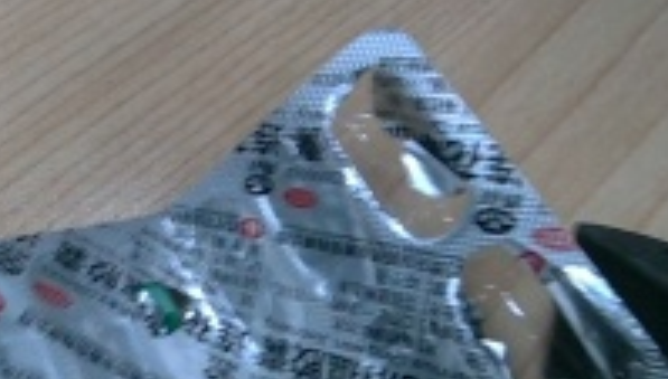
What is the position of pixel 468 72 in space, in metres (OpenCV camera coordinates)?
(0.021, -0.019, 0.131)

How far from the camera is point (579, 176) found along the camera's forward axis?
0.409ft

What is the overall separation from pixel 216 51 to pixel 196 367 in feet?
0.189

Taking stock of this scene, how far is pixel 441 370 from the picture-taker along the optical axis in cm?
8.8

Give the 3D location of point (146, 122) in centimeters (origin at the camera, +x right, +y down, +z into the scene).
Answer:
(-3.1, -1.1, 11.7)

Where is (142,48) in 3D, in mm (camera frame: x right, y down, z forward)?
(-33, -24, 124)

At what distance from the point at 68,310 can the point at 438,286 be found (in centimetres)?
4.4

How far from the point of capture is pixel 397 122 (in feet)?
0.303

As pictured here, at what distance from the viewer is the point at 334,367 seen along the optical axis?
9.3 cm

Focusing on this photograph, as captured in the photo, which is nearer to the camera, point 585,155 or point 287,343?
point 287,343

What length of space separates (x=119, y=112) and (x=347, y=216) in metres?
0.046

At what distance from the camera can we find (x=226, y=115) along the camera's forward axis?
4.72 inches

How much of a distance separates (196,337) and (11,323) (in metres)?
0.025

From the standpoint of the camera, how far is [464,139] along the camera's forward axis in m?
0.089

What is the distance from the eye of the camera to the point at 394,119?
0.093 m

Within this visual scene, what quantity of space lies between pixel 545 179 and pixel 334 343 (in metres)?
0.049

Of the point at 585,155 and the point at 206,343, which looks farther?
the point at 585,155

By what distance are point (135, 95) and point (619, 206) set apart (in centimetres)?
7.8

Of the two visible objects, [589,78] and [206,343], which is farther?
[589,78]

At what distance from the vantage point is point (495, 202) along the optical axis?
3.41 inches

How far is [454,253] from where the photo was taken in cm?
8.8
